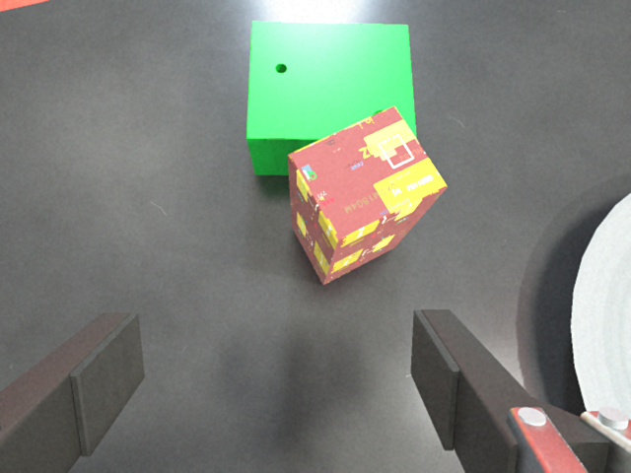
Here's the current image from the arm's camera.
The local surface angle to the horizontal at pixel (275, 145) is 90°.
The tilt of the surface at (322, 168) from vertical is 90°.
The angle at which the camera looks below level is 74°.
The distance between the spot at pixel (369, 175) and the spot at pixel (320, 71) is 106 millimeters.
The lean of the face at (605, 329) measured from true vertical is 65°.
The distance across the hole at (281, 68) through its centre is 7 millimeters.
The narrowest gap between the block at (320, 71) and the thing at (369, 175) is 12 millimeters.
